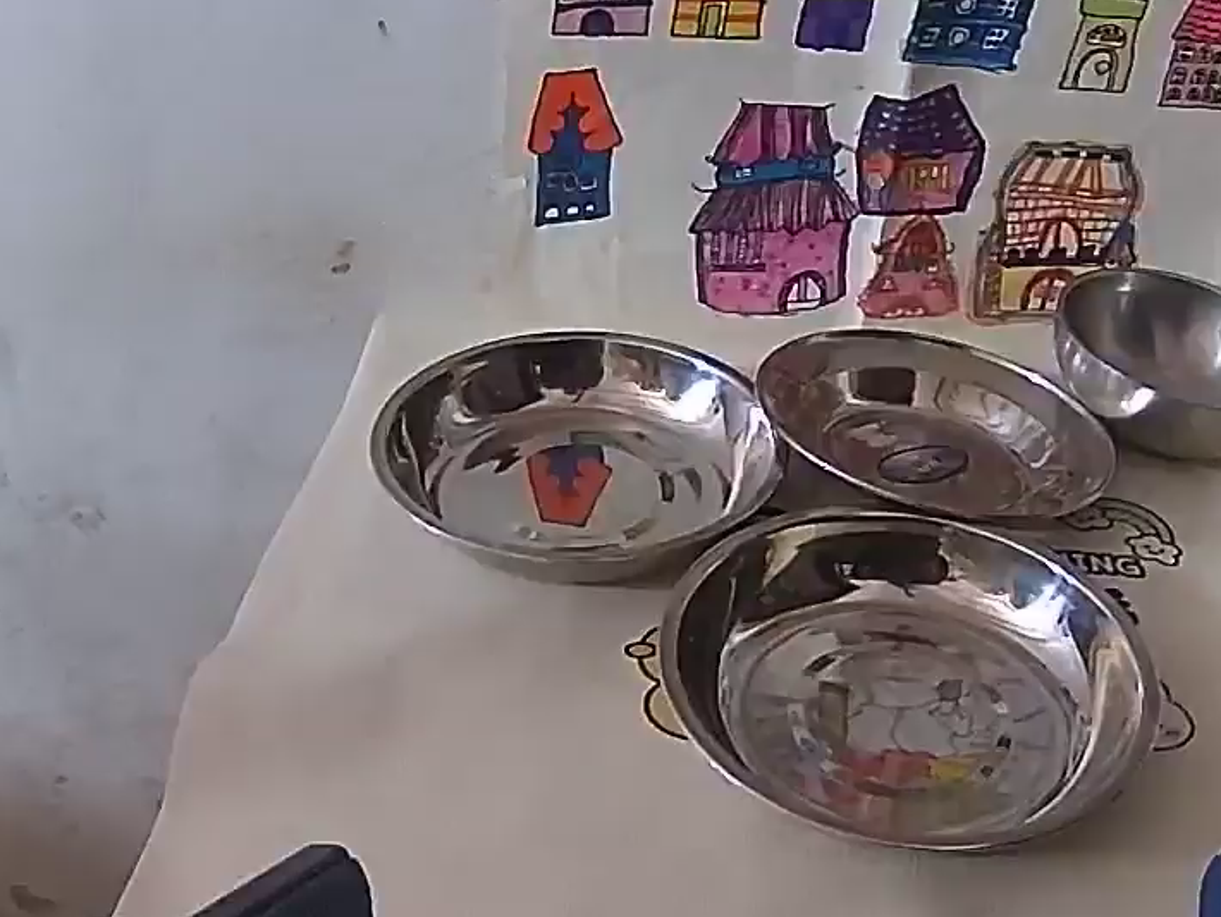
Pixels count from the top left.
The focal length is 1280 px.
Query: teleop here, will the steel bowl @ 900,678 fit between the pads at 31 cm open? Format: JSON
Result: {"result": true}
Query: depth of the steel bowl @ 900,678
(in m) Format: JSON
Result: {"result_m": 0.430}
